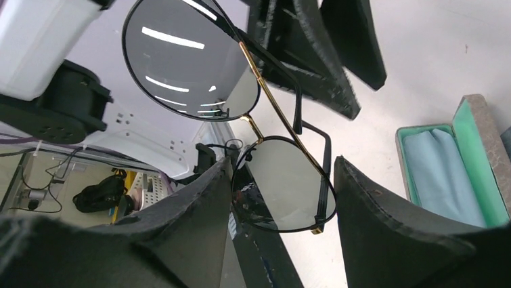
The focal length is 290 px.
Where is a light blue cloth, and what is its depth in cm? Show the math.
Position in the image: (445, 193)
Endpoints: (416, 192), (466, 173)
Size in pixels = √((466 - 416)² + (192 - 173)²) = 53 px
True size ≈ 5.6 cm
Depth = focal length · true size / size in pixels = 290 · 5.6 / 53 = 30.6 cm
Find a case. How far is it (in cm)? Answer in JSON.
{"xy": [473, 131], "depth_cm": 28.1}
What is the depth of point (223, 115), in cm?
15.3
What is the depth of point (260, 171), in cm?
14.0
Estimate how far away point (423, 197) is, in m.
0.329
